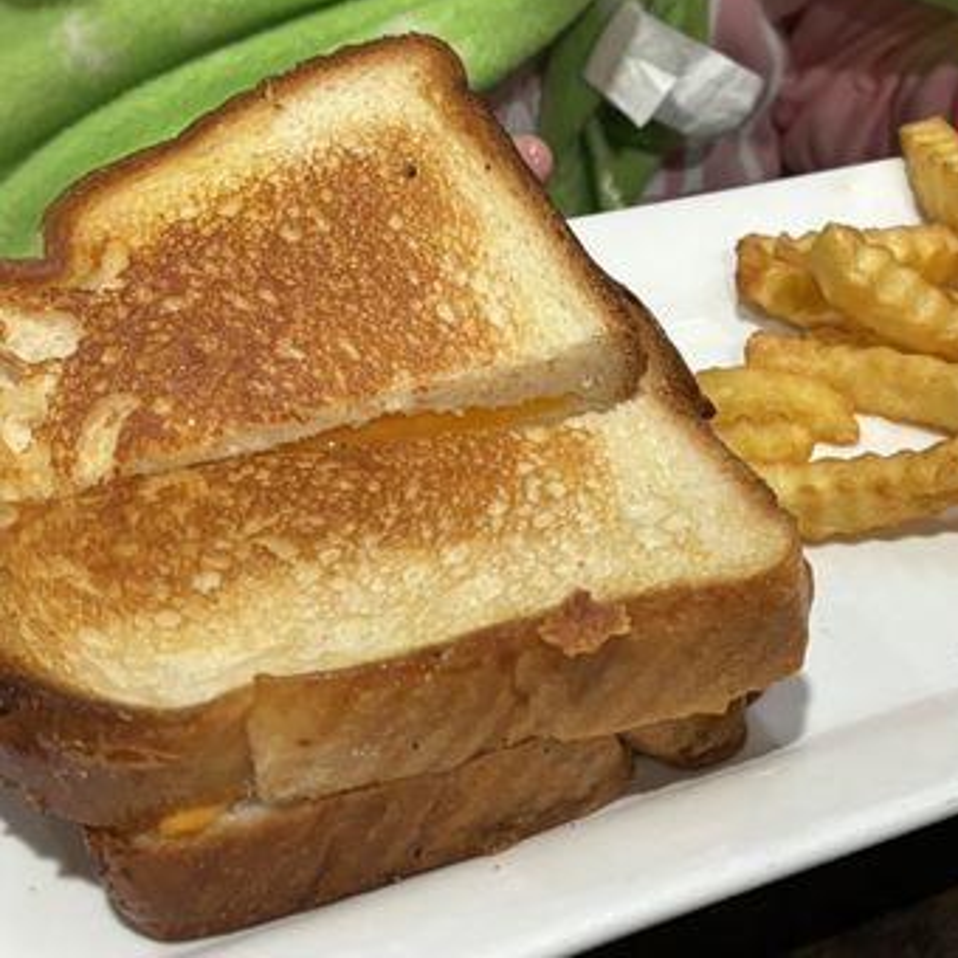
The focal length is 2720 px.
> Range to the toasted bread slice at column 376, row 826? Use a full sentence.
In camera coordinates, the toasted bread slice at column 376, row 826 has a depth of 16.1 inches.
